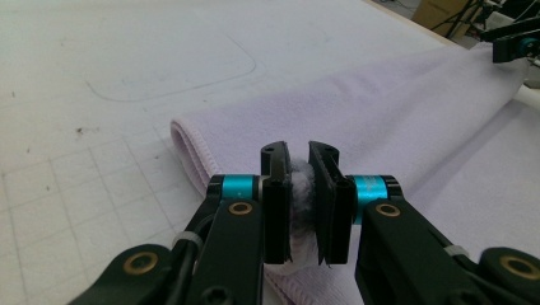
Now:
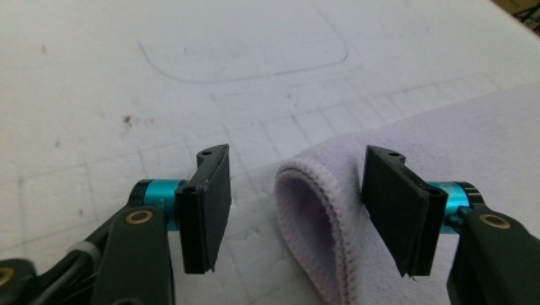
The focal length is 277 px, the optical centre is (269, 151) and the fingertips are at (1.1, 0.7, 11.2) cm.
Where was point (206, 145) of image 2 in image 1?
[139, 139]
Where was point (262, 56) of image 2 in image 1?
[184, 77]
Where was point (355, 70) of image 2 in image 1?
[262, 76]
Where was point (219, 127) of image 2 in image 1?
[149, 127]
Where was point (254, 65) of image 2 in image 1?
[177, 84]
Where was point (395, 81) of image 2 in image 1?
[295, 80]
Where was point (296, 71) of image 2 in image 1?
[211, 84]
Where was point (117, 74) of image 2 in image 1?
[70, 103]
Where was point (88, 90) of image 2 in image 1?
[49, 116]
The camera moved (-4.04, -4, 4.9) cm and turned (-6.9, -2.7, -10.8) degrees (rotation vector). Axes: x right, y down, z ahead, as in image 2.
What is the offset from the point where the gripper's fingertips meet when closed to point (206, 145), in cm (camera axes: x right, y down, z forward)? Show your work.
In image 1: (139, 139)
Lens distortion: small
Without the rotation = (139, 139) rotated by (6.9, 2.7, 10.8) degrees = (160, 83)
Shift in y = 83 - 145 = -62 px
Pixels from centre = 83 - 151 = -68 px
Depth = (focal length · move down - pixels from centre · move ahead) / shift = (277 · (-4) - (-68) · 4.9) / (-62) = (-1108 - (-333.2)) / (-62) = -774.8 / (-62) = 12.5 cm
Right of the camera = (x - centre x) · depth / focal length = (206 - 269) · 12.5 / 277 = -2.8 cm
Down from the camera = (y - centre y) · depth / focal length = (145 - 151) · 12.5 / 277 = -0.3 cm
From the fingertips = (right, down, depth) - fingertips = (-2.8, -0.3, 12.5) - (1.1, 0.7, 11.2) = (-3.9, -1.0, 1.3) cm
Between the fingers? maybe
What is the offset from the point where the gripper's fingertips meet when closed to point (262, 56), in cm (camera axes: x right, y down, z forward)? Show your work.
In image 1: (184, 77)
Lens distortion: small
Without the rotation = (184, 77) rotated by (6.9, 2.7, 10.8) degrees = (214, 27)
Shift in x = 214 - 262 = -48 px
Pixels from centre = 214 - 269 = -55 px
Depth = (focal length · move right - pixels from centre · move ahead) / shift = (277 · (-4.04) - (-55) · 4.9) / (-48) = (-1119.08 - (-269.5)) / (-48) = -849.58 / (-48) = 17.7 cm
Right of the camera = (x - centre x) · depth / focal length = (262 - 269) · 17.7 / 277 = -0.4 cm
Down from the camera = (y - centre y) · depth / focal length = (56 - 151) · 17.7 / 277 = -6.1 cm
From the fingertips = (right, down, depth) - fingertips = (-0.4, -6.1, 17.7) - (1.1, 0.7, 11.2) = (-1.5, -6.8, 6.5) cm
Between the fingers? no
